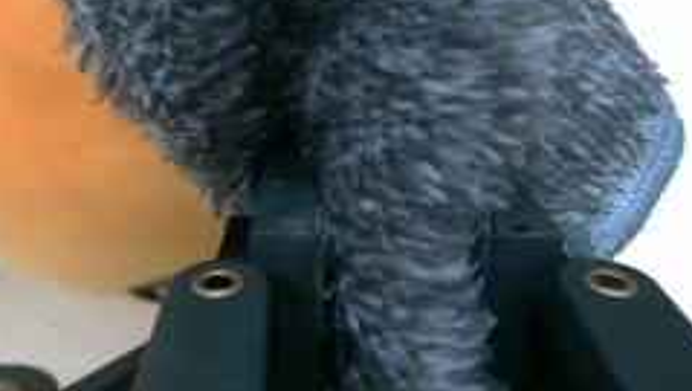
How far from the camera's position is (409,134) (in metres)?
0.075

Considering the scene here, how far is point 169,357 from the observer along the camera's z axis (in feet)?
0.195

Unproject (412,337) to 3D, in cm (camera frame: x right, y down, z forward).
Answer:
(0.8, 1.7, 7.6)

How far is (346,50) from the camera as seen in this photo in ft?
0.250

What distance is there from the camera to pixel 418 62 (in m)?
0.073

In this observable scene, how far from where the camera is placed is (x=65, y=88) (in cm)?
8.4

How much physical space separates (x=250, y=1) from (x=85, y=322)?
0.412 feet

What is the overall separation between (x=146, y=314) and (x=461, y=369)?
118mm

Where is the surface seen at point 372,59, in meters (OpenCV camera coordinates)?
(0.003, -0.016, 0.074)

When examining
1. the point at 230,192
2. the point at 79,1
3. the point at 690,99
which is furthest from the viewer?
the point at 690,99

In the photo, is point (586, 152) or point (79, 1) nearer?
point (79, 1)

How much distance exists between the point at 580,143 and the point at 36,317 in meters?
0.143

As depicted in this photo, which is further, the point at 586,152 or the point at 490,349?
the point at 586,152

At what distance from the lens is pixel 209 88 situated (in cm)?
7.9

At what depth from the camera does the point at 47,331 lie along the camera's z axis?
0.167m

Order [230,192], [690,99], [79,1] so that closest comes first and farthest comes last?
[79,1]
[230,192]
[690,99]

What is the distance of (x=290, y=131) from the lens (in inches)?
3.52

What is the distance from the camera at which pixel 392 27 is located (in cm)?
7.3

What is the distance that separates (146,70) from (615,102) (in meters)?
0.078

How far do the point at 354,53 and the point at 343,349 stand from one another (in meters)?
0.036

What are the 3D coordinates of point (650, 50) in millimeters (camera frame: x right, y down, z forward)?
(108, -52, 223)

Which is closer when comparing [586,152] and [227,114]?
[227,114]
